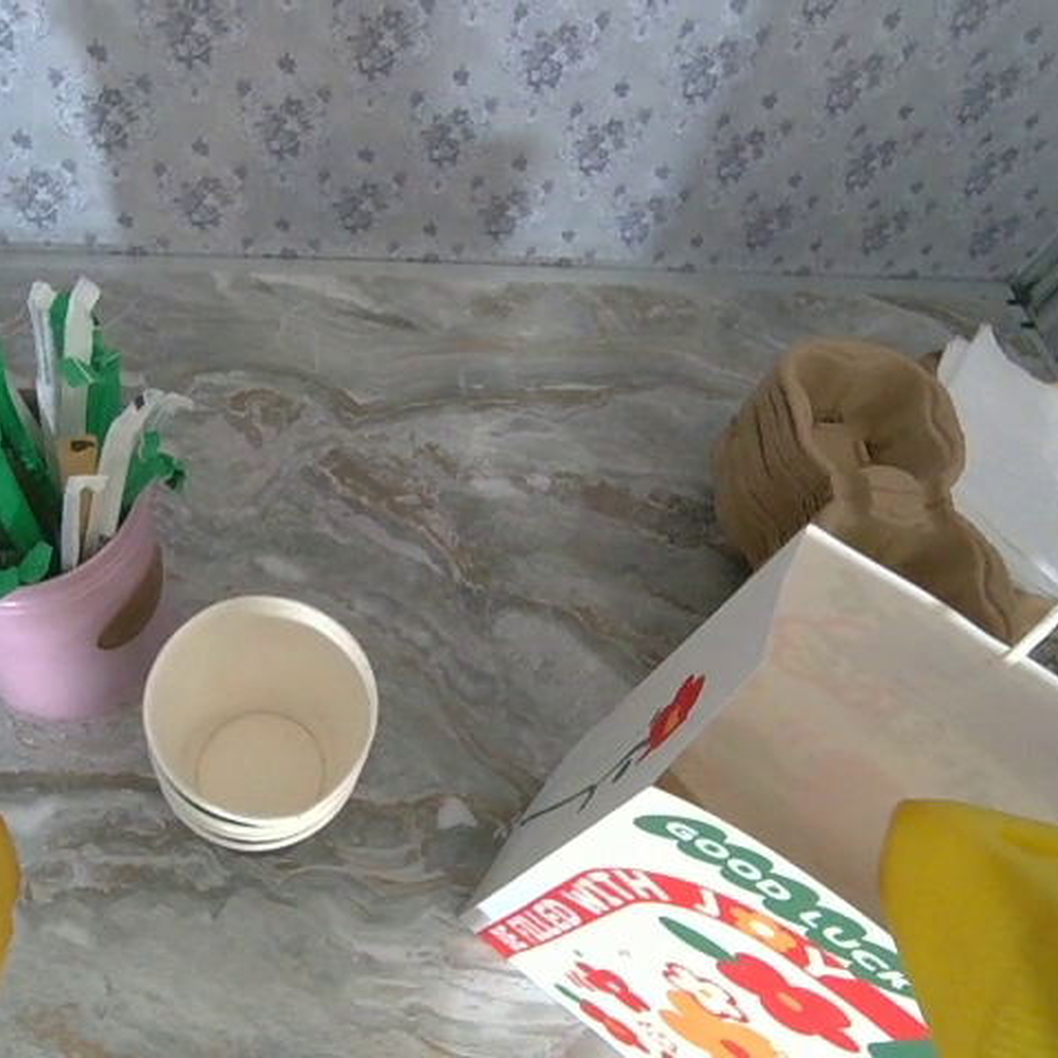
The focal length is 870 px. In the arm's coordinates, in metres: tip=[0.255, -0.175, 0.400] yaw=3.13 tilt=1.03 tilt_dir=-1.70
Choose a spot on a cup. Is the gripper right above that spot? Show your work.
Cup: pixel (65, 649)
Where the gripper would land: (290, 1029)
Error right in the image: about -0.120 m
Error up in the image: about 0.145 m
Image right, in the arm's axes = (cos(yaw), sin(yaw)) = (cos(3.13), sin(3.13)) = (-1.000, 0.012)
Image up, in the arm's axes = (-sin(yaw), cos(yaw)) = (-0.012, -1.000)
Move = error right * image right + error up * image up = -0.120 * (-1.000, 0.012) + 0.145 * (-0.012, -1.000) = (0.118, -0.146) m
New position = tip + move = (0.255, -0.175) + (0.118, -0.146) = (0.373, -0.321) m
Length of the move = sqrt(0.118^2 + (-0.146)^2) = 0.188 m
Lined up (within 0.02 m)? 0.188 >= 0.02, so no
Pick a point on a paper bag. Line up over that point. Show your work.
Paper bag: pixel (834, 695)
Where the gripper would land: (290, 1029)
Error right in the image: about 0.187 m
Error up in the image: about 0.104 m
Image right, in the arm's axes = (cos(yaw), sin(yaw)) = (cos(3.13), sin(3.13)) = (-1.000, 0.012)
Image up, in the arm's axes = (-sin(yaw), cos(yaw)) = (-0.012, -1.000)
Move = error right * image right + error up * image up = 0.187 * (-1.000, 0.012) + 0.104 * (-0.012, -1.000) = (-0.188, -0.102) m
New position = tip + move = (0.255, -0.175) + (-0.188, -0.102) = (0.067, -0.277) m
Length of the move = sqrt((-0.188)^2 + (-0.102)^2) = 0.214 m
Already lined up (within 0.02 m)? 0.214 >= 0.02, so no
